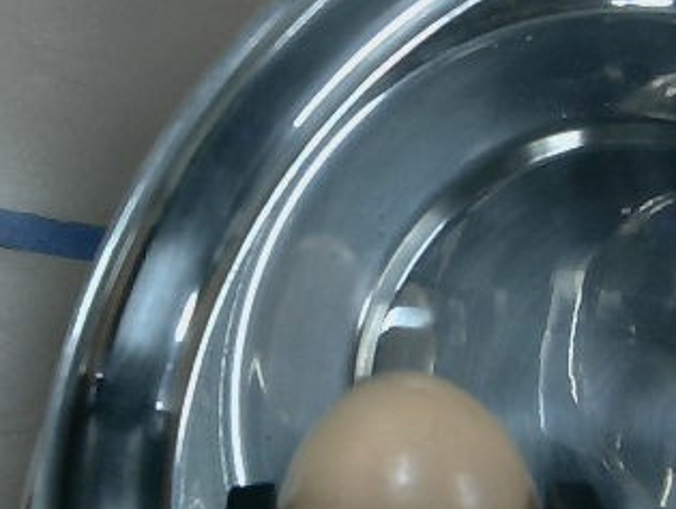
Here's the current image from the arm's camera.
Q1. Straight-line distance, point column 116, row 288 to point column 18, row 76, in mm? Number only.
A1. 139

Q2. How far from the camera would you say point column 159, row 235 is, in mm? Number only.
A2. 147

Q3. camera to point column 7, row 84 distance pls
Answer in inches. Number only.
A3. 10.4

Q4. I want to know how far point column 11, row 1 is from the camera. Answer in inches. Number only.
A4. 10.2

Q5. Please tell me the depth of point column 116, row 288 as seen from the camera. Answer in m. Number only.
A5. 0.146

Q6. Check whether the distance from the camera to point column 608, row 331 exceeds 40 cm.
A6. nope

